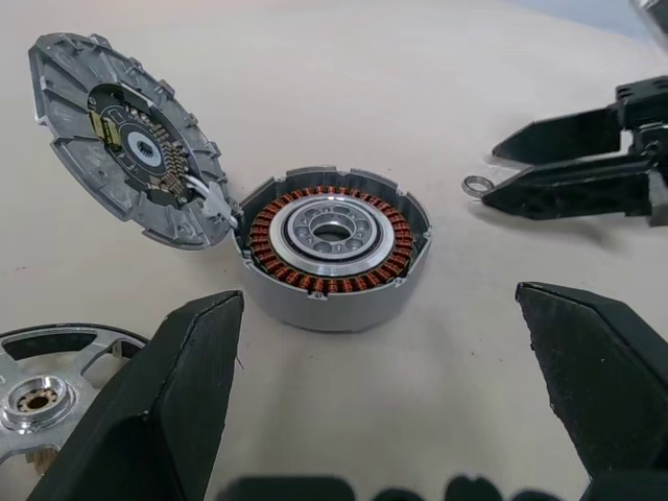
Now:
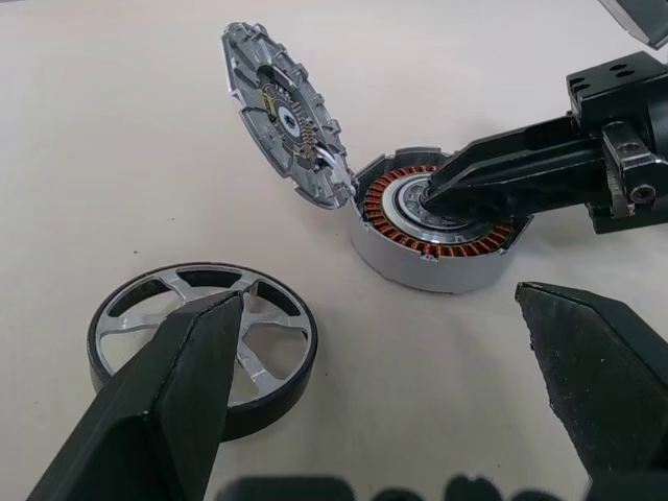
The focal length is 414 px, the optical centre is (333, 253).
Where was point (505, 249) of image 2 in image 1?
[402, 278]
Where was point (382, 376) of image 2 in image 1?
[270, 444]
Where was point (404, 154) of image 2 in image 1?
[297, 176]
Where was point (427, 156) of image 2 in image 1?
[322, 175]
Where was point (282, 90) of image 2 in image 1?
[136, 112]
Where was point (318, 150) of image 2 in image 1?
[189, 179]
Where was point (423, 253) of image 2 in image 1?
[311, 290]
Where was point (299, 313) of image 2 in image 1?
hidden
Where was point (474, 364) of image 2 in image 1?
[377, 414]
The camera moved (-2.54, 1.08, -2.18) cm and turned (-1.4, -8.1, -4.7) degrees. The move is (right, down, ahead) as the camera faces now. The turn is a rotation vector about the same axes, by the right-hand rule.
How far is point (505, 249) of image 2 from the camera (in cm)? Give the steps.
Match in image 1: (402, 278)
Lens distortion: small
With the camera's turn undone = (402, 278) rotated by (1.4, 8.1, 4.7) degrees = (462, 277)
Disparity in x = 462 − 505 = -43 px
Pixels from centre = 462 − 333 = 129 px
Depth = (focal length × move right − pixels from centre × move ahead) ÷ disparity = (414 × (-2.54) − 129 × (-2.18)) ÷ (-43) = (-1051.56 − (-281.22)) ÷ (-43) = -770.34 ÷ (-43) = 17.9 cm
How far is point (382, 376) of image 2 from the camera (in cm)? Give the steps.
Match in image 1: (270, 444)
Lens distortion: small
With the camera's turn undone = (270, 444) rotated by (1.4, 8.1, 4.7) degrees = (315, 426)
Disparity in x = 315 − 382 = -67 px
Pixels from centre = 315 − 333 = -18 px
Depth = (focal length × move right − pixels from centre × move ahead) ÷ disparity = (414 × (-2.54) − (-18) × (-2.18)) ÷ (-67) = (-1051.56 − 39.24) ÷ (-67) = -1090.8 ÷ (-67) = 16.3 cm
